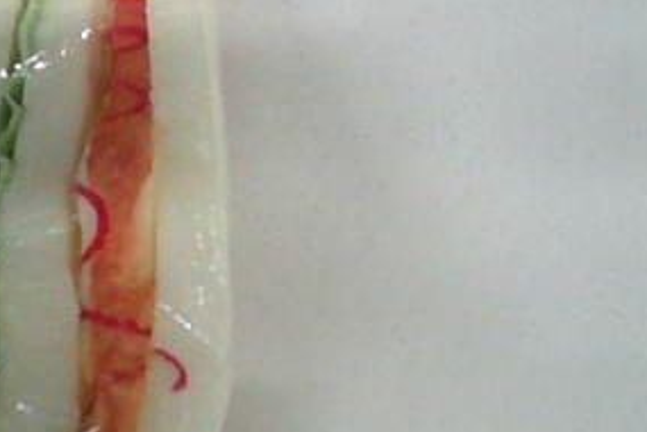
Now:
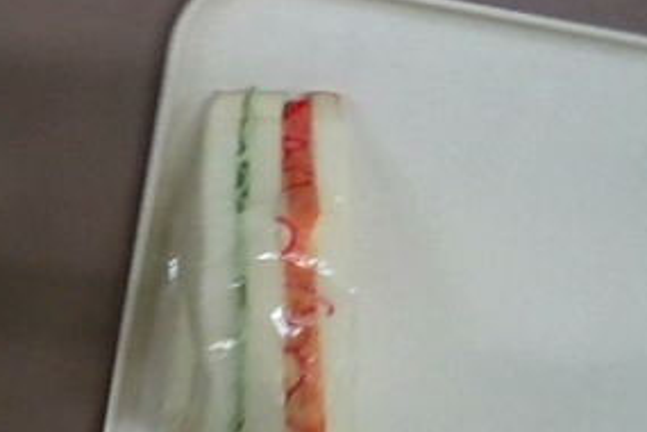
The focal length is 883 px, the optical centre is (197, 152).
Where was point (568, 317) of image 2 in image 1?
out of view
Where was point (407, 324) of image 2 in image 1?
[418, 359]
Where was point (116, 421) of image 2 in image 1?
out of view
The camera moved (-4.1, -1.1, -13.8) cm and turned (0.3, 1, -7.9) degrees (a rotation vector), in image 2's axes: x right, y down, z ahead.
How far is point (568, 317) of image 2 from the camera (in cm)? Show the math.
Match in image 1: out of view, so can't triangulate
Depth by eye ≈ 35.0 cm
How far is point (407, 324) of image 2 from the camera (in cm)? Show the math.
Match in image 1: (418, 359)
Lens distortion: small
Without the rotation = (418, 359) rotated by (-0.3, -1, 7.9) degrees = (371, 390)
Parallax in y = 390 - 324 = 66 px
Pixels from centre = 390 - 152 = 238 px
Depth = (focal length * move down - pixels from centre * move ahead) / parallax = (883 * (-1.1) - 238 * (-13.8)) / 66 = (-971.3 - (-3284.4)) / 66 = 2313.1 / 66 = 35.0 cm
